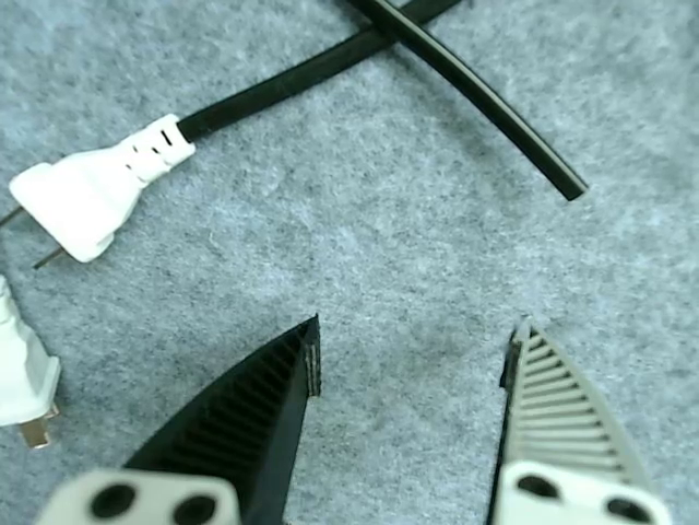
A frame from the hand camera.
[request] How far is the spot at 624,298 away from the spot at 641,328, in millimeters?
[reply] 13
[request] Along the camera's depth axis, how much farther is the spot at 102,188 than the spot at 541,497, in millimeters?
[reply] 34
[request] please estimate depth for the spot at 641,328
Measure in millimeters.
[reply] 138
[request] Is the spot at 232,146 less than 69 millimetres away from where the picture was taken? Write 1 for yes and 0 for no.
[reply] 0
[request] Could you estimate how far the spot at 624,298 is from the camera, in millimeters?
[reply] 132
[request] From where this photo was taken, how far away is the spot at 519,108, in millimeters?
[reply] 107
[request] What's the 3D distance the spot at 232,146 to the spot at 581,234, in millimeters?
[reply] 87
